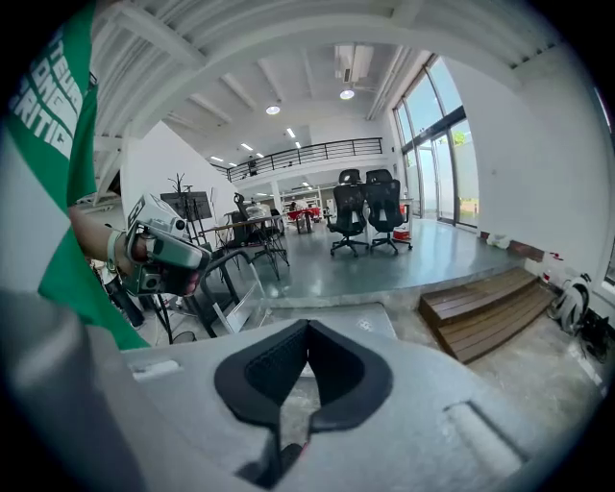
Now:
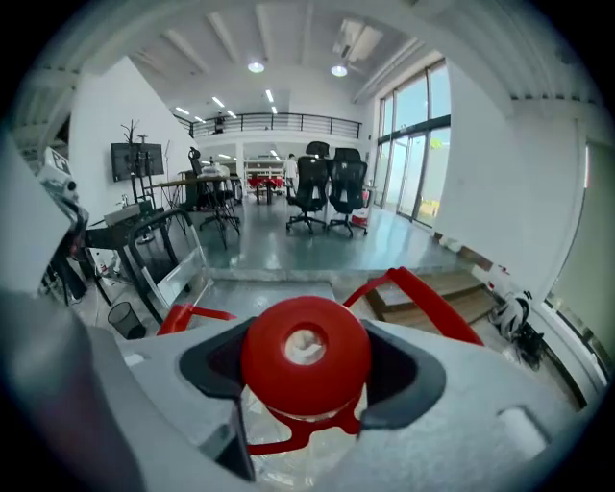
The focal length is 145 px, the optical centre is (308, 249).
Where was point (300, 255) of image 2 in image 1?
[348, 278]
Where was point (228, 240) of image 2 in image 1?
[279, 272]
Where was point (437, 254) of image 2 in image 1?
[487, 255]
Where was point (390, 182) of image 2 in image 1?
[424, 189]
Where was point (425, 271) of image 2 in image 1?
[477, 277]
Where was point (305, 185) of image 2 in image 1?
[343, 212]
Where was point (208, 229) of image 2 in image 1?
[258, 263]
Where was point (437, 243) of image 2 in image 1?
[485, 243]
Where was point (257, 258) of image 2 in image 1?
[307, 286]
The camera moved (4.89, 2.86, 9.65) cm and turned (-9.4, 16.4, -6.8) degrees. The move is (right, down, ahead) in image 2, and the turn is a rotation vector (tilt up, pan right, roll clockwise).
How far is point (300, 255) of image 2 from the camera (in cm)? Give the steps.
Same point in image 1: (348, 278)
Lens distortion: small
With the camera's turn undone = (348, 278) rotated by (9.4, -16.4, 6.8) degrees = (303, 255)
Parallax in x = 303 - 300 = 3 px, too small to triangulate
Depth by eye ≈ 146.9 cm
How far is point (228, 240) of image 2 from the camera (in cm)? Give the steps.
Same point in image 1: (279, 272)
Lens distortion: too large to triangulate
Depth by eye ≈ 165.2 cm
